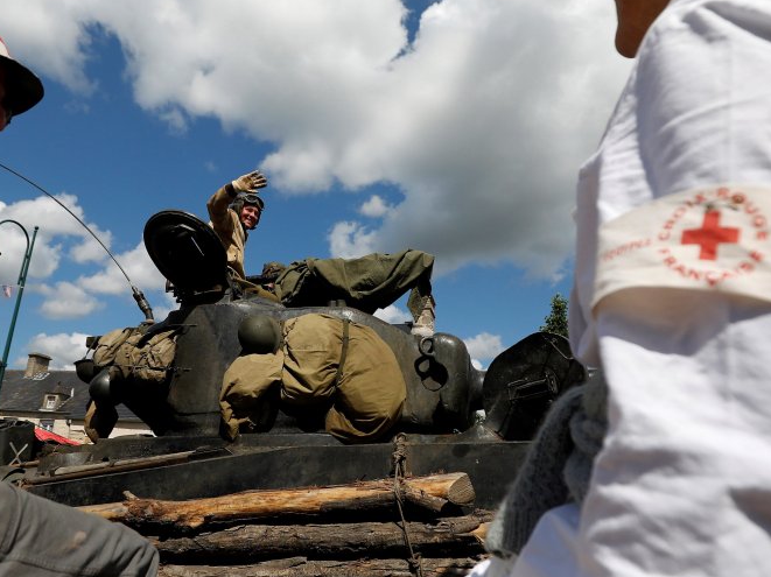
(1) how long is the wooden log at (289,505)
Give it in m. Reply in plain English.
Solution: Around 2.12 m, longest side.
